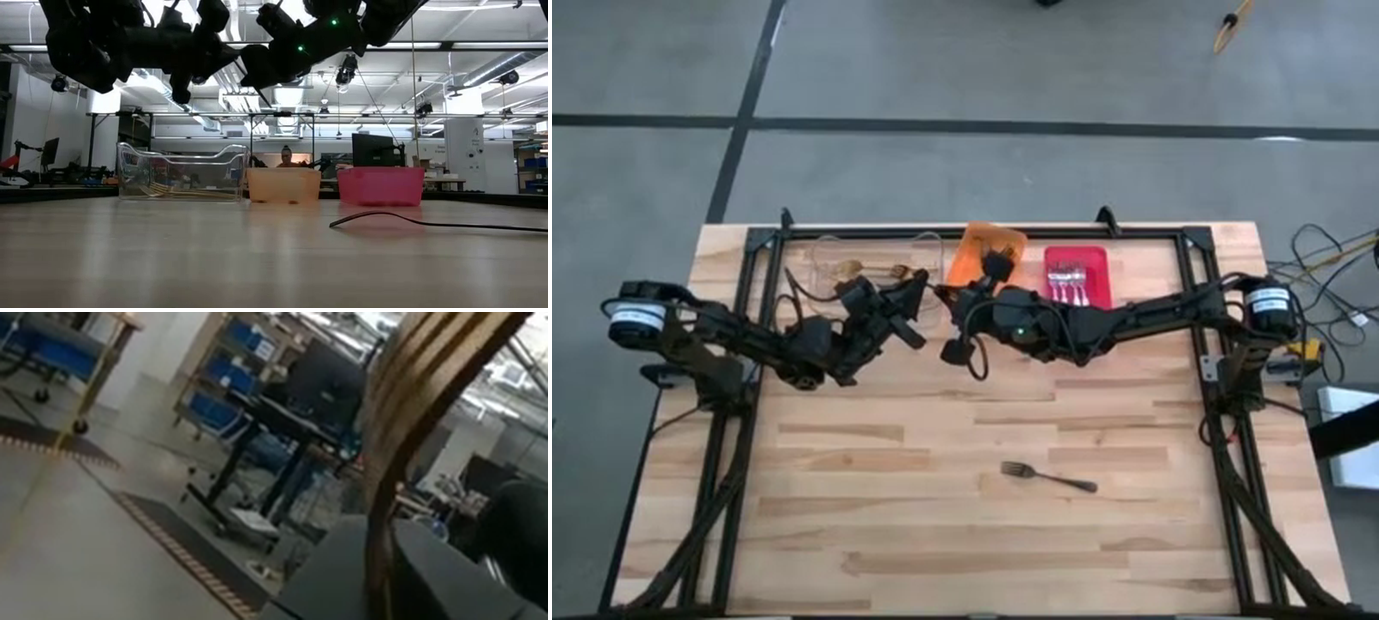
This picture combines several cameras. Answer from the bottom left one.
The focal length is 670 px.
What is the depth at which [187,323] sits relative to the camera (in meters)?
5.621

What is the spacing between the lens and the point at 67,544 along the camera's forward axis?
3165 millimetres

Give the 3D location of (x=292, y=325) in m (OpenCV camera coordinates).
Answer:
(0.165, -1.206, 5.682)

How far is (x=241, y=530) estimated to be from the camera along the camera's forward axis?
4.678 metres

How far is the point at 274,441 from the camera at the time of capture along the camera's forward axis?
505.1 cm

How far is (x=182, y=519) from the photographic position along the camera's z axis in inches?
173.98

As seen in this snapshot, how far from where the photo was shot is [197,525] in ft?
14.569

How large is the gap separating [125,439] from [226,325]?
4.234 ft

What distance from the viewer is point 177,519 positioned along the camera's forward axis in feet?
14.319

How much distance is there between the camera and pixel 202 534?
4353 millimetres

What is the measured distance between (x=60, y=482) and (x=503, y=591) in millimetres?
3951

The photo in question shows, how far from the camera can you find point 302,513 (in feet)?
17.055

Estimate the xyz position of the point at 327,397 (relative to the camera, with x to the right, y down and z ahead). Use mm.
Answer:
(381, -480, 4652)

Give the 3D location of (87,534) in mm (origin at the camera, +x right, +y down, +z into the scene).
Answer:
(-914, 333, 3402)
